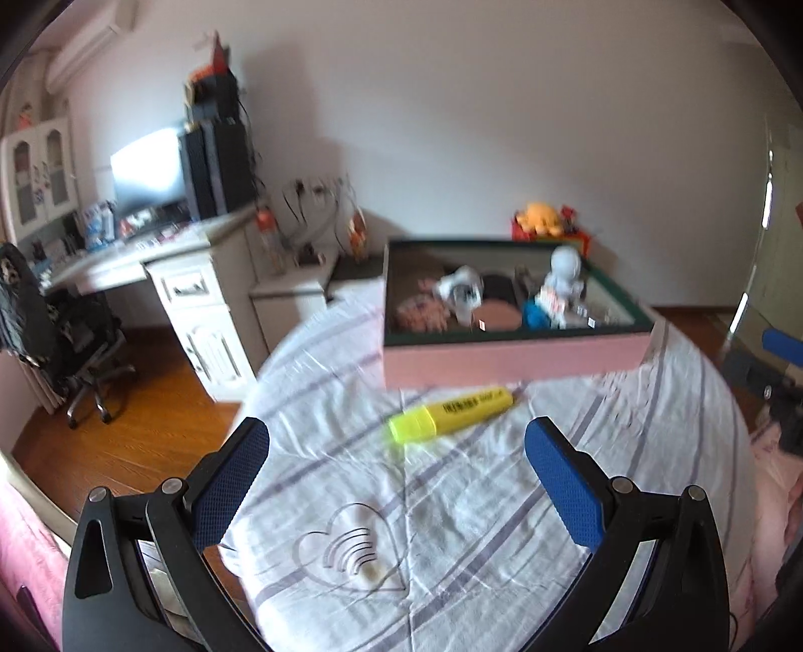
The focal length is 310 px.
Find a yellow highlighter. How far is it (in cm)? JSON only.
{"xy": [419, 424], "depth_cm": 22.1}
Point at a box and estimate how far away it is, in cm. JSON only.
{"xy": [461, 356], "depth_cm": 25.1}
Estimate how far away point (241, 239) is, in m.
0.995
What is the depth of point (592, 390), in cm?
24.9
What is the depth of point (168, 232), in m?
0.891
